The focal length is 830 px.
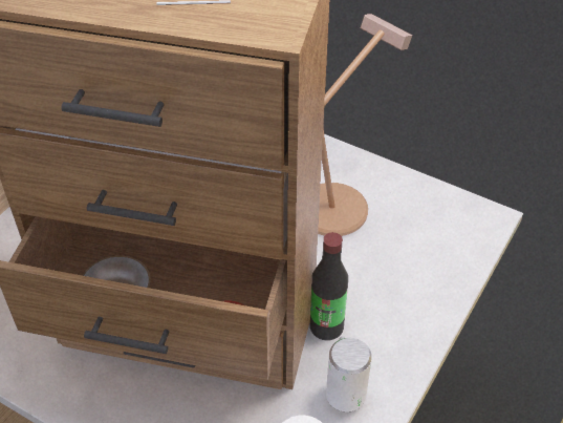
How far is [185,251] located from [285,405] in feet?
0.986

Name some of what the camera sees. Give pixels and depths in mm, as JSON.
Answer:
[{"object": "can", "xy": [348, 374], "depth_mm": 1252}, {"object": "bottle", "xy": [329, 291], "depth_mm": 1332}]

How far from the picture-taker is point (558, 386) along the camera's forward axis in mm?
2324

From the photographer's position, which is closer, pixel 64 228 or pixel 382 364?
pixel 64 228

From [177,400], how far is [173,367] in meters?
0.055

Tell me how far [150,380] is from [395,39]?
70.3cm

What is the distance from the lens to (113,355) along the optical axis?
54.86 inches

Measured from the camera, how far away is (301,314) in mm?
1307

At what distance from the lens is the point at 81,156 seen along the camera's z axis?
3.458 feet

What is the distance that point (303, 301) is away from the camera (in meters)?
1.307

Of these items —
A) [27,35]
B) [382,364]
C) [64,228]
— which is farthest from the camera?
[382,364]

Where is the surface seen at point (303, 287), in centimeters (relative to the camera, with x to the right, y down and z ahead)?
(3.4, 11.6, 127.3)

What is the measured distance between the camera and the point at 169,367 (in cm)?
139.6

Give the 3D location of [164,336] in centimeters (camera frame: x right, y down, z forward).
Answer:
(-15.9, 17.0, 113.1)

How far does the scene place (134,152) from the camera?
1034mm

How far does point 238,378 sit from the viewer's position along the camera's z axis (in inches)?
53.41

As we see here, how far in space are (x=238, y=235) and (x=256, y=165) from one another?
136 millimetres
